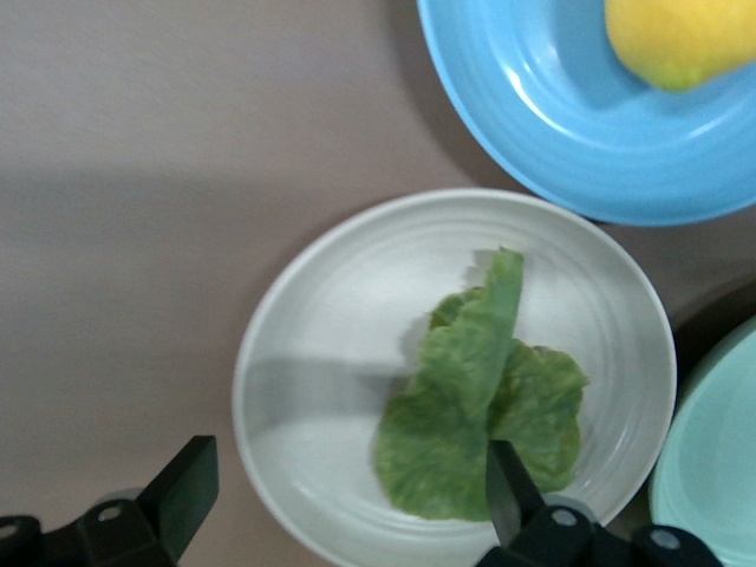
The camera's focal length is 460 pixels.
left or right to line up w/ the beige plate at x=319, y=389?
left
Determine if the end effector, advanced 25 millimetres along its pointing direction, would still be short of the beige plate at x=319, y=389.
Yes.
